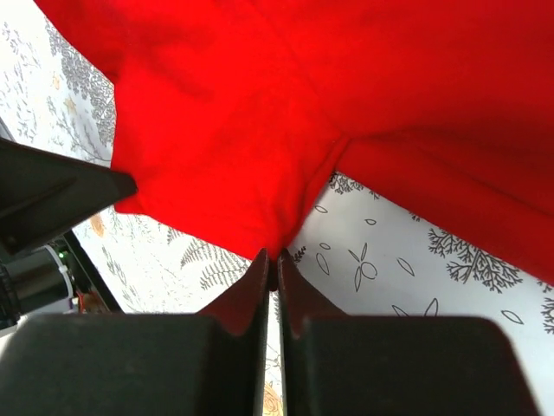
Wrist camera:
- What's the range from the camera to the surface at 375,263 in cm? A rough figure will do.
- 13 cm.
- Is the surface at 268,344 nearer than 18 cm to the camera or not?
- Yes.
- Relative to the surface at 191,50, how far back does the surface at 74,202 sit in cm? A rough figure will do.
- 5 cm.
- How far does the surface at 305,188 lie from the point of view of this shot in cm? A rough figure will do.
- 13 cm.
